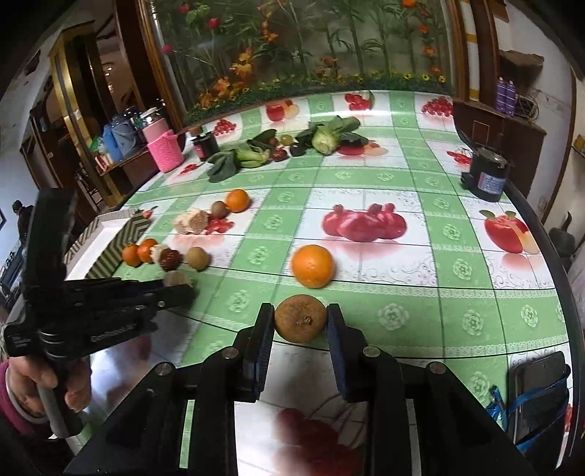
1. From the camera, how far is the round brown fruit at (300, 318)? Use a full sentence.
Along the camera's viewing axis, the round brown fruit at (300, 318) is 0.11 m out.
2. Guess how far the loose orange at (313, 265) is from the lens. Use a full sentence.
The loose orange at (313, 265) sits 0.16 m from the camera.
3. Can you measure the loose orange at (313, 265) to the round brown fruit at (300, 318)? Use a full sentence.
The vector from the loose orange at (313, 265) to the round brown fruit at (300, 318) has a length of 0.06 m.
4. depth from camera for the surface at (323, 176)
Use a full sentence.
The camera sees the surface at (323, 176) at a depth of 0.30 m.
5. Camera-to-surface at (427, 360) range? Use a full sentence.
From the lens, the surface at (427, 360) is about 0.12 m away.
6. Estimate the camera's range to the surface at (441, 317). Use a full sentence.
Relative to the camera, the surface at (441, 317) sits at a depth of 0.14 m.
7. depth of the surface at (380, 346)
Use a full sentence.
Relative to the camera, the surface at (380, 346) sits at a depth of 0.14 m.
8. how far the surface at (251, 351) from the surface at (323, 176)
Use a full sentence.
distance from the surface at (251, 351) to the surface at (323, 176) is roughly 0.27 m
